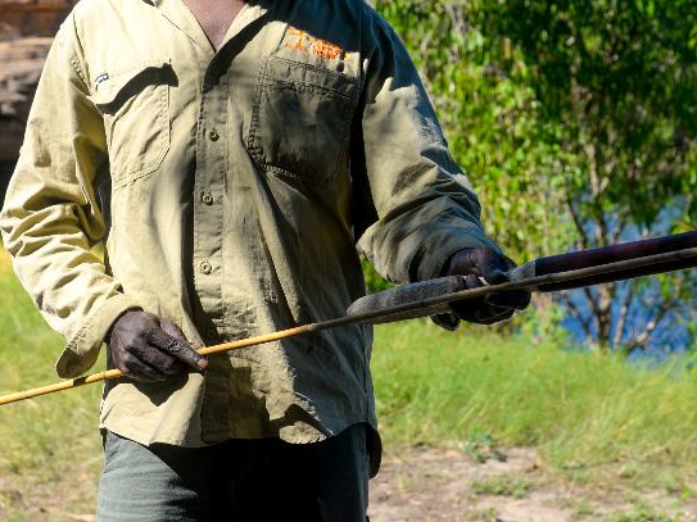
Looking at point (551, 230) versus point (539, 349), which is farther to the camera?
point (551, 230)

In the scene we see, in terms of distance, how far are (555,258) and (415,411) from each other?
4317 millimetres

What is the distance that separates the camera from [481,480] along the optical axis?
581 centimetres

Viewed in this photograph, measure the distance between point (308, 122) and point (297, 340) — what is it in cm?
36

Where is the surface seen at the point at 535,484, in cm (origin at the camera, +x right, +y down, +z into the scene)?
(71, 84, 576)

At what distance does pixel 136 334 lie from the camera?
2420 mm

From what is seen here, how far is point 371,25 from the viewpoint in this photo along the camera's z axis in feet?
8.62

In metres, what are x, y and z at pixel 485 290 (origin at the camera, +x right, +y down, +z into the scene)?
(0.20, 0.04, 2.18)

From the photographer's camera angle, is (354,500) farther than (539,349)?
No

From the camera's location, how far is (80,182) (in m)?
2.62

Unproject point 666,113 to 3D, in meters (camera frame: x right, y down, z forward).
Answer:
(2.62, -1.21, 12.42)

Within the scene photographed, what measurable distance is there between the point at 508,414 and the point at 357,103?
4.02m

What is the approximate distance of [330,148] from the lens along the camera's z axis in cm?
254

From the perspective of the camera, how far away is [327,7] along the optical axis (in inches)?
102

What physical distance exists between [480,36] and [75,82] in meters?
8.58

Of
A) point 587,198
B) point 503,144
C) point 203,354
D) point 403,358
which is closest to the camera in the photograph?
point 203,354

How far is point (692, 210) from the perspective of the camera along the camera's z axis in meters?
12.1

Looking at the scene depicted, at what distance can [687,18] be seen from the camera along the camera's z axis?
12066 millimetres

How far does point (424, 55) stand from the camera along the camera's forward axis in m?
11.0

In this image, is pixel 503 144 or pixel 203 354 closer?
pixel 203 354

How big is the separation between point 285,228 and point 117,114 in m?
0.34

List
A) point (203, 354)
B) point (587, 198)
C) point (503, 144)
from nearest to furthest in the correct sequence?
1. point (203, 354)
2. point (503, 144)
3. point (587, 198)

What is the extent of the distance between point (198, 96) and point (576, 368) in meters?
4.80
